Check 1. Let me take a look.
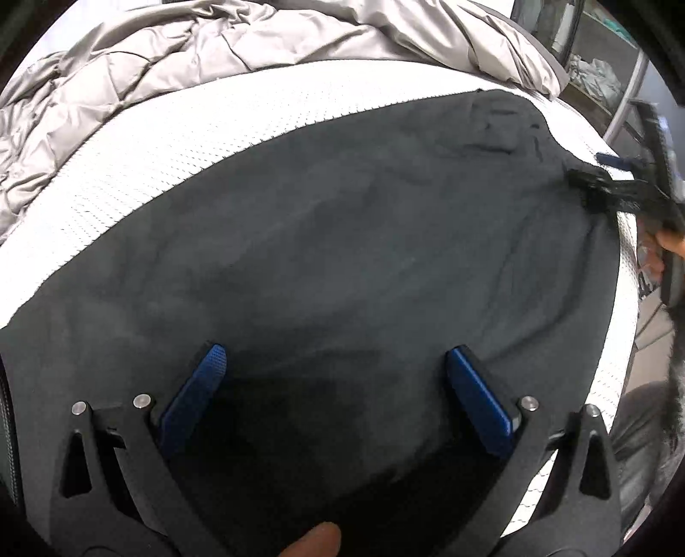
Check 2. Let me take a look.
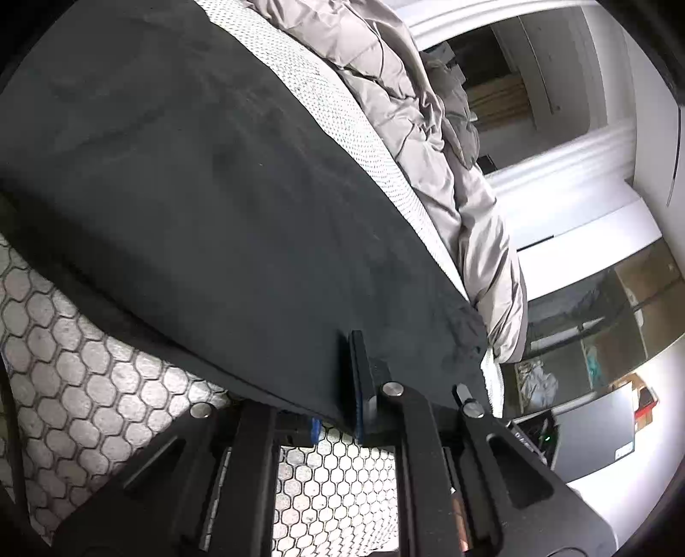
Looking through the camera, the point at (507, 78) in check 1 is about 39 centimetres away.
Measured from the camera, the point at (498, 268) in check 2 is 72 centimetres away.
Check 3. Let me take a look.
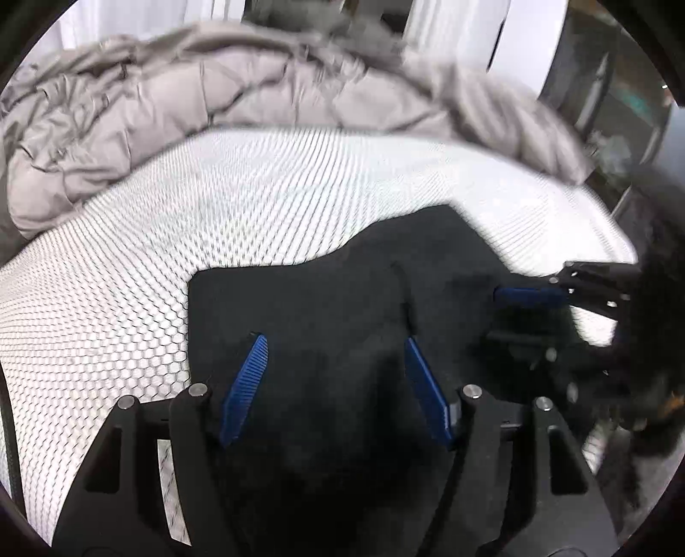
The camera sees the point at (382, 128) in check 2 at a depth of 58 centimetres.
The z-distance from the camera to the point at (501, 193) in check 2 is 189 centimetres.
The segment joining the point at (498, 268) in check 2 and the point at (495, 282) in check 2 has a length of 5 centimetres.
